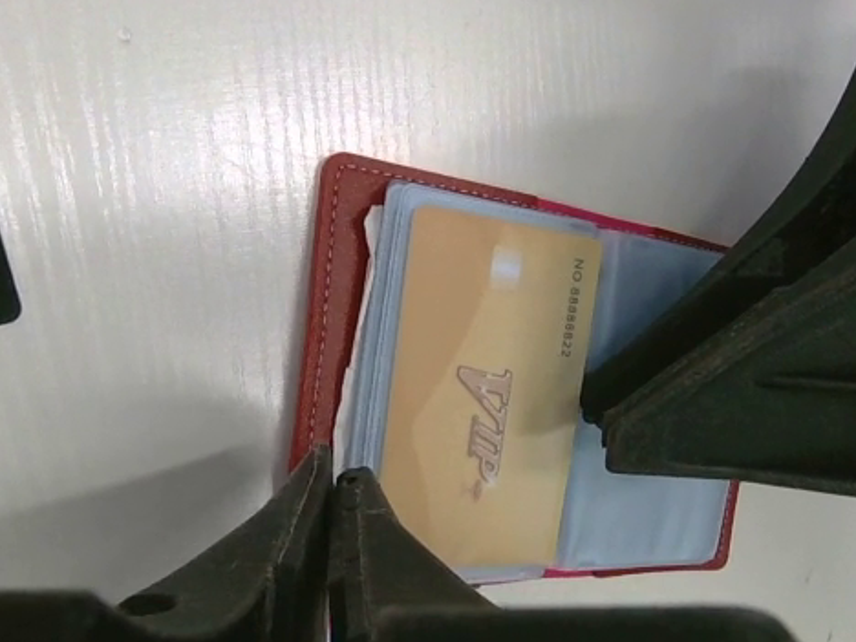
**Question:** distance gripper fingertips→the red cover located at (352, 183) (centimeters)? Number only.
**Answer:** 6.7

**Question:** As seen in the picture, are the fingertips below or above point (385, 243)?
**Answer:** below

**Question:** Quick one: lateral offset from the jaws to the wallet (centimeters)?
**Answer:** right: 8.0

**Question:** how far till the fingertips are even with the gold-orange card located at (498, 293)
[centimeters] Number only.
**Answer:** 4.7

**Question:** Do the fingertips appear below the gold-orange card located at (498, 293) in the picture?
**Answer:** yes

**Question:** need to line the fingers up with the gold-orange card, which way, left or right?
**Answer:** right

